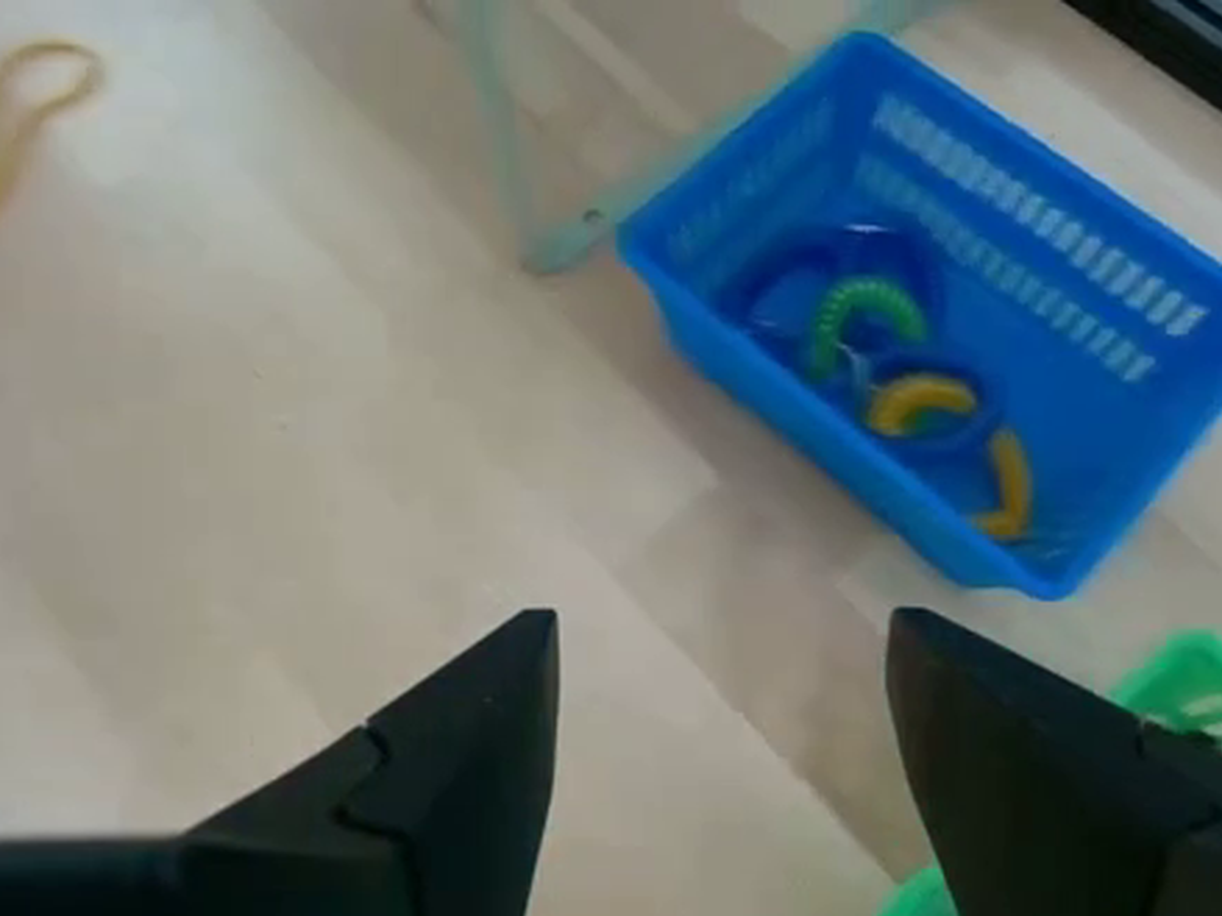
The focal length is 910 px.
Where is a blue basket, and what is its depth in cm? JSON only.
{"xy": [961, 332], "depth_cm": 30.5}
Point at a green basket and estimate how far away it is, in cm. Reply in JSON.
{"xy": [1212, 708], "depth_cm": 22.3}
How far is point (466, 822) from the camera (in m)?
0.067
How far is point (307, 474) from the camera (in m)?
0.295
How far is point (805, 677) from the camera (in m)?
0.269
